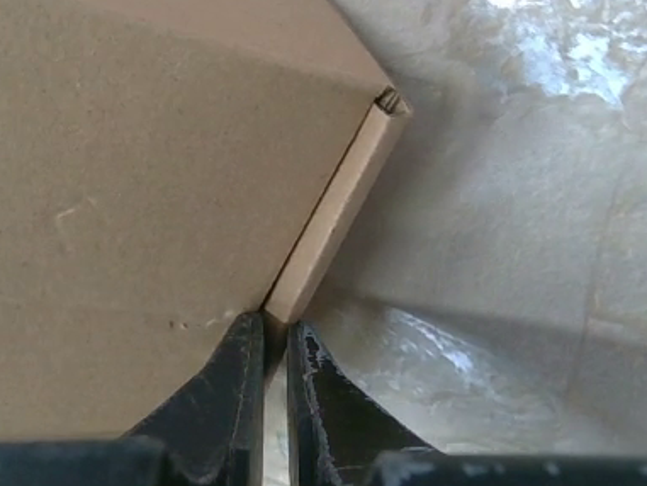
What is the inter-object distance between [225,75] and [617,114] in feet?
0.238

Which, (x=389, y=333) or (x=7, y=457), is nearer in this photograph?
(x=7, y=457)

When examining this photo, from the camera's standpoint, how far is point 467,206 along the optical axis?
14.8cm

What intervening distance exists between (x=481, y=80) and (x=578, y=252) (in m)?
0.040

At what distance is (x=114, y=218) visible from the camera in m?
0.118

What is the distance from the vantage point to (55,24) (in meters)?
0.095

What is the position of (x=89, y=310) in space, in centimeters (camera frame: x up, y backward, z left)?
(-1.3, -12.8, 4.6)

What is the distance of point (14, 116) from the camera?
10.1cm

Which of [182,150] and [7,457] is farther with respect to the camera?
[182,150]

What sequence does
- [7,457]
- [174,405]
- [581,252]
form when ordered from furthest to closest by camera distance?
1. [581,252]
2. [174,405]
3. [7,457]

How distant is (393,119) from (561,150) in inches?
1.43

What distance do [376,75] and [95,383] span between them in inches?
3.42

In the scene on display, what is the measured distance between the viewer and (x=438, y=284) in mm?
156

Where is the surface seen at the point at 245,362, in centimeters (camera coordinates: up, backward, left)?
(-2.0, -11.2, 1.3)

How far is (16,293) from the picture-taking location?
120 mm

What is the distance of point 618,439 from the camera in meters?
0.140

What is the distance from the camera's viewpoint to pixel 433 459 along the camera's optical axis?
0.111 feet

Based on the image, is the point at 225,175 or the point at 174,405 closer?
the point at 174,405

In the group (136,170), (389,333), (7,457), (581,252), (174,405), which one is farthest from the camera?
(389,333)

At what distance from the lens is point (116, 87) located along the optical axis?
0.340 ft

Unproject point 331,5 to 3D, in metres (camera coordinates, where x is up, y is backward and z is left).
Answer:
(0.053, -0.151, -0.002)

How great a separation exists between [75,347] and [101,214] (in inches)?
1.31

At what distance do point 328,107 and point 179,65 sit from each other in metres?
0.028
